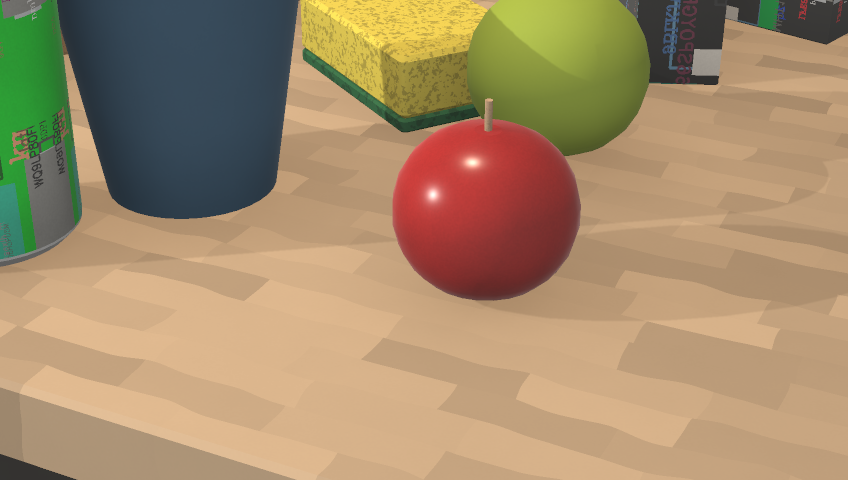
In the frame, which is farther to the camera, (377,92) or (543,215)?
(377,92)

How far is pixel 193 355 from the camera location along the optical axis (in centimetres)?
43.4

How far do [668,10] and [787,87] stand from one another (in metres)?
0.066

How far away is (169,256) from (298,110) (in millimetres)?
135

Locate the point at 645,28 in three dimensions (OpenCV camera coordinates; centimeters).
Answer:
(9.7, -9.3, 62.1)

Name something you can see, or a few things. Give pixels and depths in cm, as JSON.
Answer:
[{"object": "sponge", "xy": [396, 55], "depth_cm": 57.3}]

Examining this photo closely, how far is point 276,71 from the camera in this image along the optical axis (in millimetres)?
503

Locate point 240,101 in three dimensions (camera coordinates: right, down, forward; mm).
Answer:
(-64, -49, 494)

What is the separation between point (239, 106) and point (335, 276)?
71 millimetres

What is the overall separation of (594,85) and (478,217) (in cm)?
11.8

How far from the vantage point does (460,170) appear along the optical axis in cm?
43.4

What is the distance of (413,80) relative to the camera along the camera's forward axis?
1.882ft

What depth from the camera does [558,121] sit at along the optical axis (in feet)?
1.741

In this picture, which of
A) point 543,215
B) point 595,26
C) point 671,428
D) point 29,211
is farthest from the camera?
point 595,26

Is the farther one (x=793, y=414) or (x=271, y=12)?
(x=271, y=12)

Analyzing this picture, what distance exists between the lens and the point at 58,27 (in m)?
0.473

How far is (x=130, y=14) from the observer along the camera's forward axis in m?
0.465

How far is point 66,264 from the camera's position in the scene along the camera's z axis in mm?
484
